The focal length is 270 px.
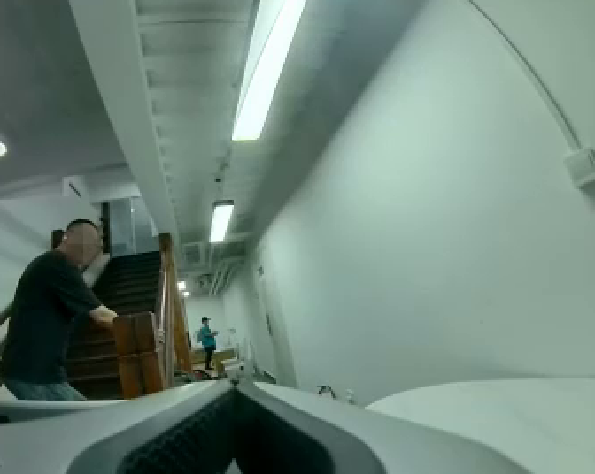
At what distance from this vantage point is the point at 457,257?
1.039m

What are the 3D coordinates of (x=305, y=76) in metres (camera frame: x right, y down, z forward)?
(0.080, -1.075, 1.681)

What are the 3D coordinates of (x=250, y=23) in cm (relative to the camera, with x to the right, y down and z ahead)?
(-15.5, -85.5, 90.8)

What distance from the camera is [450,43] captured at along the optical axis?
0.869m

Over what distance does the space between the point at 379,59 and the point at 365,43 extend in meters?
0.151

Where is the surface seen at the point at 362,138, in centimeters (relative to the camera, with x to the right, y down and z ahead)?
(37.1, -55.1, 148.3)

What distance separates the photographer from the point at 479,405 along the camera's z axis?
699 millimetres

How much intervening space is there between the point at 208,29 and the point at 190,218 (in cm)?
250.4

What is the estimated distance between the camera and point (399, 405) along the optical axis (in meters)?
0.878

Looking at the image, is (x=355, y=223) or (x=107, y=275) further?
(x=107, y=275)

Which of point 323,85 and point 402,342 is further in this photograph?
point 323,85

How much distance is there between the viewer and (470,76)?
2.774 ft

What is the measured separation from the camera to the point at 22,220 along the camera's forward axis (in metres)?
1.847

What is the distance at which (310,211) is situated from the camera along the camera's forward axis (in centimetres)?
215.5

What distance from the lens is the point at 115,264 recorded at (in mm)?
3974

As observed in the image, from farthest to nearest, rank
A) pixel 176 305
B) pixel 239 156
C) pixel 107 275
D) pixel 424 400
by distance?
pixel 107 275 → pixel 176 305 → pixel 239 156 → pixel 424 400

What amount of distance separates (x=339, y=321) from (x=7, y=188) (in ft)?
22.385

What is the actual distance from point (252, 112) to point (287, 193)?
117.4cm

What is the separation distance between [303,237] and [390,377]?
4.279 feet

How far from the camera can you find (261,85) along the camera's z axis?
121.5cm

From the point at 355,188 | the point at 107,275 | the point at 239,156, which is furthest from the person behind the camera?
the point at 107,275

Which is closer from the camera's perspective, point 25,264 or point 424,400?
point 424,400

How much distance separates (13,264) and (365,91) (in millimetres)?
3102
